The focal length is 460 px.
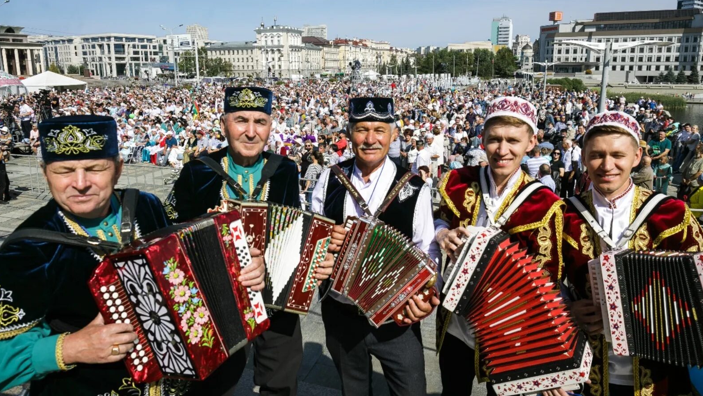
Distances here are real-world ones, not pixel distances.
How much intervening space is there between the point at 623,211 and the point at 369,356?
6.28ft

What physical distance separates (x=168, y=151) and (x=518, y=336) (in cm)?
1622

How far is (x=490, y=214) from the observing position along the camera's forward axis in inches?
115

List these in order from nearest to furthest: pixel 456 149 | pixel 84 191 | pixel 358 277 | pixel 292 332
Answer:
1. pixel 84 191
2. pixel 358 277
3. pixel 292 332
4. pixel 456 149

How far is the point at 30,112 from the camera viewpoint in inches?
929

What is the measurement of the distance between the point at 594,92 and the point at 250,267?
56.6 m

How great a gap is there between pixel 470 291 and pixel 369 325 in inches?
34.4

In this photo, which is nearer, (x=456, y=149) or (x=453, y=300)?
(x=453, y=300)

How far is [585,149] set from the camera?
282 centimetres

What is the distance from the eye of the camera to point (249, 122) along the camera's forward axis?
3.44 m

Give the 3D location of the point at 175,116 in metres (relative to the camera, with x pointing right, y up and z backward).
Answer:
(-9.73, 4.53, -25.46)

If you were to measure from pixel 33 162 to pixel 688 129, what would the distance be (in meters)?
20.9

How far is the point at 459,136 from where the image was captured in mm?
16028

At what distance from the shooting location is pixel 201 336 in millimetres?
2214

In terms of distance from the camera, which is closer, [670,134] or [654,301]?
[654,301]

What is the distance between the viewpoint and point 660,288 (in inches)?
93.2

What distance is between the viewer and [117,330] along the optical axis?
2134 mm

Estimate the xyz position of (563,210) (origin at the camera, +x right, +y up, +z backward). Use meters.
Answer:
(1.32, -0.08, -2.87)

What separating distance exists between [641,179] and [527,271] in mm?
7763

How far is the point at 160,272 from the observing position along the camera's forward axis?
206cm

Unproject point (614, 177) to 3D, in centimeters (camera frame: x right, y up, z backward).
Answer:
(154, 12, -269)

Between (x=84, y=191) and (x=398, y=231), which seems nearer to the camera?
(x=84, y=191)

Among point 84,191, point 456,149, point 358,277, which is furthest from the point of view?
point 456,149
